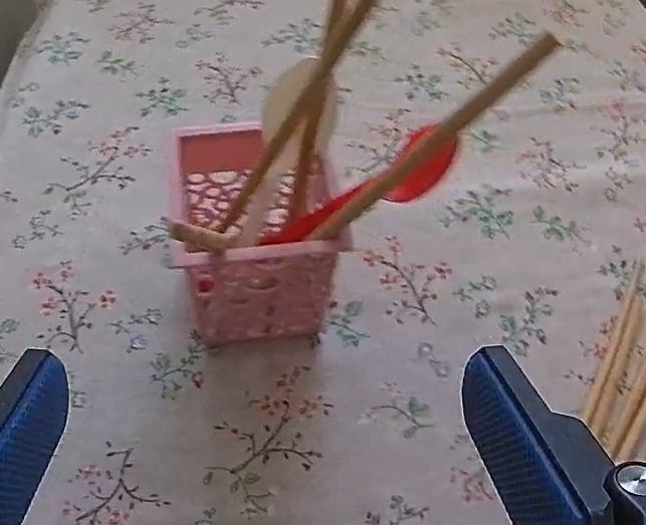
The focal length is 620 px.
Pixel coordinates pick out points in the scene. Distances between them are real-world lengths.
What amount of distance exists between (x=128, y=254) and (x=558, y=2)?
466 mm

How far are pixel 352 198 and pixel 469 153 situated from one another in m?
0.214

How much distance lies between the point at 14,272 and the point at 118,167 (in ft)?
0.345

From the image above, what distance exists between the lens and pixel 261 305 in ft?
1.002

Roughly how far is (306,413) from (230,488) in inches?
2.26

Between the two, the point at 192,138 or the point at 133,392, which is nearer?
the point at 192,138

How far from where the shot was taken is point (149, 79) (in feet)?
1.481

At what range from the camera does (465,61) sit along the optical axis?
1.598 ft

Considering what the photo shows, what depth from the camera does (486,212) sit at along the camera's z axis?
0.401 metres

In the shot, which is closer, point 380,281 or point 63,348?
point 63,348

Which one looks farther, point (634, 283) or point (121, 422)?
point (634, 283)

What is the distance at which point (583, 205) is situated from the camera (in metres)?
0.411

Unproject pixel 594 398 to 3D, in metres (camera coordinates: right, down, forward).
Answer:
(0.161, 0.083, 0.337)

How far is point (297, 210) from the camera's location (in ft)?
0.916

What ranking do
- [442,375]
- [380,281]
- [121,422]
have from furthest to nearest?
1. [380,281]
2. [442,375]
3. [121,422]

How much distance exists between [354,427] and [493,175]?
0.207 metres

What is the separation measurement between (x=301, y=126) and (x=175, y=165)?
61 mm

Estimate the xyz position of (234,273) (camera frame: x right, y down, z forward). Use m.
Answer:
(-0.039, 0.005, 0.273)

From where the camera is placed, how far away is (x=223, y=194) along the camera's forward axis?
32.5 centimetres

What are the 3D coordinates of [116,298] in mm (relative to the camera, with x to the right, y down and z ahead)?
(-120, 23, 349)

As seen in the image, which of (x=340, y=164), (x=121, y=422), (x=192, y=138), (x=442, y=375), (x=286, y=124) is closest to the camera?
(x=286, y=124)

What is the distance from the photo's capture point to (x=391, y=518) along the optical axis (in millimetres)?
300

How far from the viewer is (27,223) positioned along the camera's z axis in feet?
1.197
